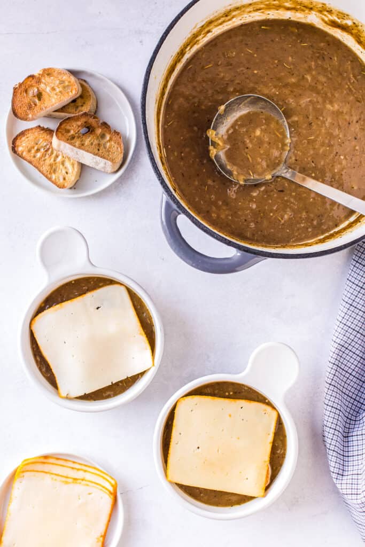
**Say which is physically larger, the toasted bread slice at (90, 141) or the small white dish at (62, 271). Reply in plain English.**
In real life, the small white dish.

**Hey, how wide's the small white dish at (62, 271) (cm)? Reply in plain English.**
I'd put it at 12.3 cm.

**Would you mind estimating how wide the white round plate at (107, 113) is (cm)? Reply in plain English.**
I'd say 12.5 cm.

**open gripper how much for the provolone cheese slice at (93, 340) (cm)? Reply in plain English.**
9.8 cm

